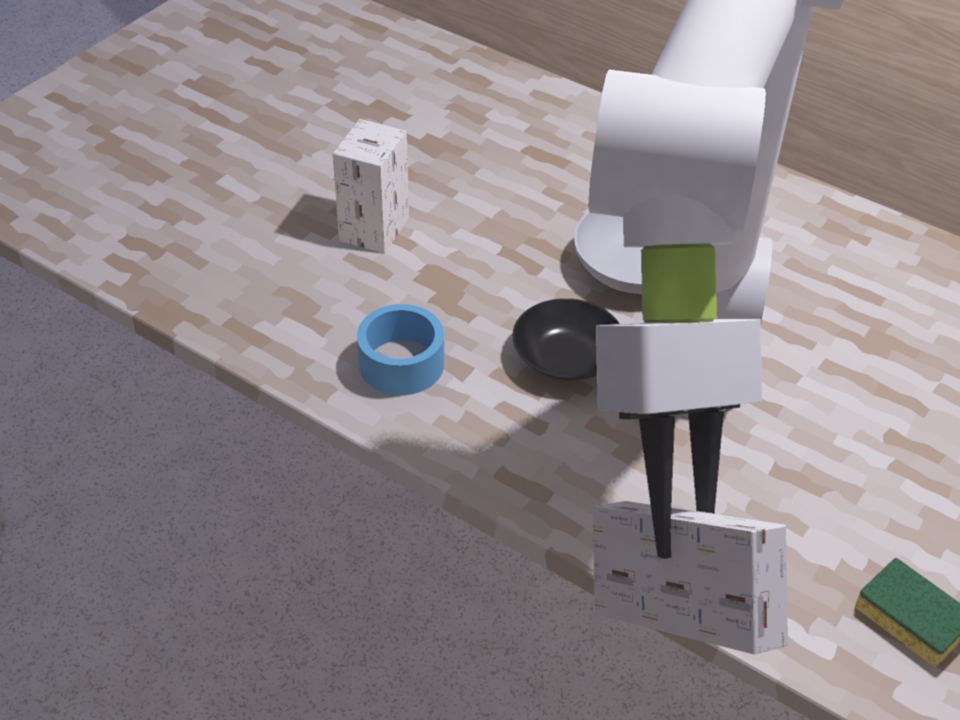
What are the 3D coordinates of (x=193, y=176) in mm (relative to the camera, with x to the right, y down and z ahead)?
(-371, -237, 1761)

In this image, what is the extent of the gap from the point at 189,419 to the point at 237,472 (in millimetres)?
166

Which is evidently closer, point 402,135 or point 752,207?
point 752,207

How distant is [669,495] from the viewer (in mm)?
1012

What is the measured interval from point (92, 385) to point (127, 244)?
102.6cm

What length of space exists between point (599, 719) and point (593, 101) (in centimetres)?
95.8

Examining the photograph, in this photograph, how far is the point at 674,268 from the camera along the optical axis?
999 mm

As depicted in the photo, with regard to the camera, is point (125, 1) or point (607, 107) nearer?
point (607, 107)

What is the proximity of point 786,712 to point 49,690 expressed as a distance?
116.9 centimetres

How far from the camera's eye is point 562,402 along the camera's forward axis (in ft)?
4.900

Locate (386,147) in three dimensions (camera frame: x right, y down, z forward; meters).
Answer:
(-0.109, -0.248, 1.588)

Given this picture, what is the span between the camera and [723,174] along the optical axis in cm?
96.8

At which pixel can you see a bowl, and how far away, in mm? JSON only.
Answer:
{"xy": [561, 337], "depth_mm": 1558}

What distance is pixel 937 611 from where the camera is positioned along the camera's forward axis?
1277mm

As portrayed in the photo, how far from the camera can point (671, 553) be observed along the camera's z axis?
1.022 meters

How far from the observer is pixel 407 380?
148.1cm

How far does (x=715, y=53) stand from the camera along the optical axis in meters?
0.997

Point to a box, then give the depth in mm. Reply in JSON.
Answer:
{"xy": [371, 185], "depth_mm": 1590}
